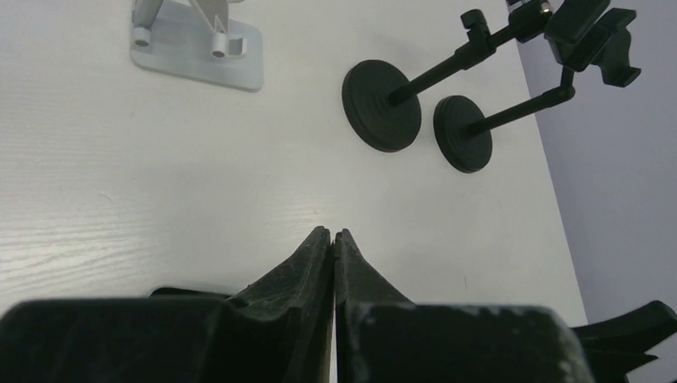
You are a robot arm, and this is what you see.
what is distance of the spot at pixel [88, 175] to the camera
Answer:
261 mm
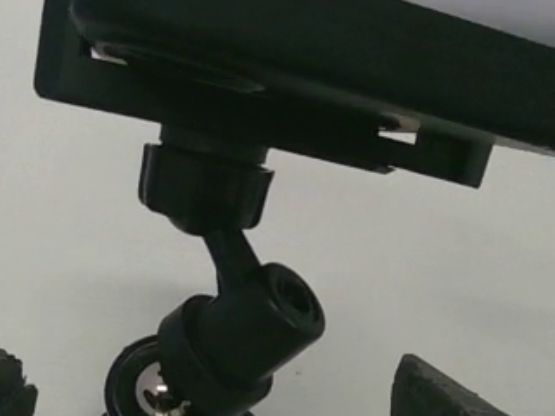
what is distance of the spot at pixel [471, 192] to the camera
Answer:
468 mm
